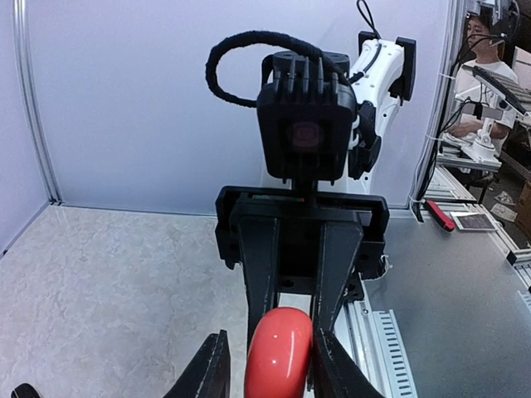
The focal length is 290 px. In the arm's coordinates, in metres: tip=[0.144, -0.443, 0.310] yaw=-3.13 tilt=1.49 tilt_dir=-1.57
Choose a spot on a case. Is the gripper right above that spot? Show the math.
Case: pixel (278, 352)
Going straight down, the gripper lands at: (270, 344)
Gap right in the picture ~ 0.003 m
Gap up in the picture ~ -0.008 m
Picture right, in the arm's axes = (cos(yaw), sin(yaw)) = (cos(-3.13), sin(-3.13)) = (-1.000, -0.012)
Picture up, in the arm's axes = (-sin(yaw), cos(yaw)) = (0.012, -1.000)
Move = gap right * picture right + gap up * picture up = 0.003 * (-1.000, -0.012) + (-0.008) * (0.012, -1.000) = (-0.003, 0.008) m
Target = tip + move = (0.144, -0.443) + (-0.003, 0.008) = (0.141, -0.435) m
Length of the move = sqrt((-0.003)**2 + 0.008**2) = 0.009 m
Lined up (within 0.02 m)? 0.009 < 0.02, so yes
